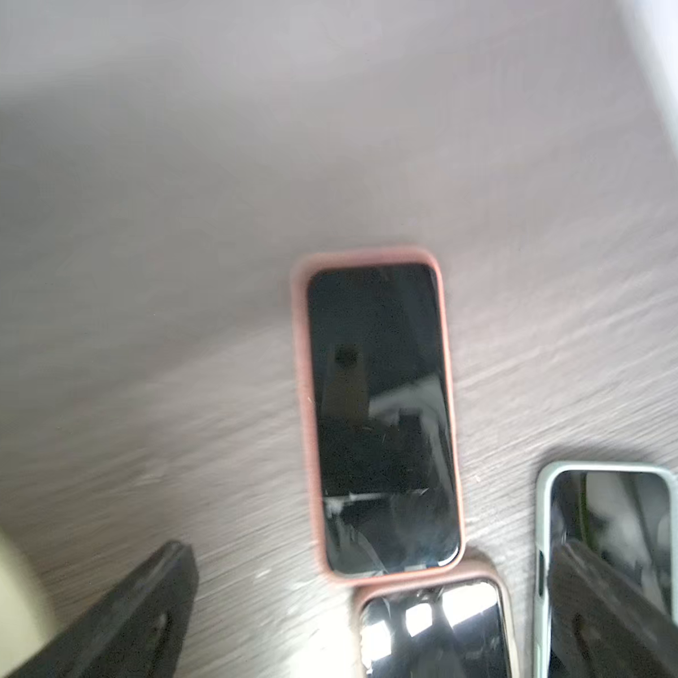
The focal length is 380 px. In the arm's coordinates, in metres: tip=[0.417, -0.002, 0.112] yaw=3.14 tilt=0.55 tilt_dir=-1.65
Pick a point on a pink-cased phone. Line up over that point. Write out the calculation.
Pink-cased phone: pixel (377, 410)
Where the gripper would land: (379, 466)
Offset right in the image: about -0.001 m
Offset up in the image: about 0.025 m
Image right, in the arm's axes = (cos(yaw), sin(yaw)) = (cos(3.14), sin(3.14)) = (-1.000, 0.002)
Image up, in the arm's axes = (-sin(yaw), cos(yaw)) = (-0.002, -1.000)
Move = offset right * image right + offset up * image up = -0.001 * (-1.000, 0.002) + 0.025 * (-0.002, -1.000) = (0.001, -0.025) m
New position = tip + move = (0.417, -0.002) + (0.001, -0.025) = (0.418, -0.027) m
Length of the move = sqrt(0.001^2 + (-0.025)^2) = 0.025 m
Lined up to begin with (within 0.02 m)? 0.025 >= 0.02, so no
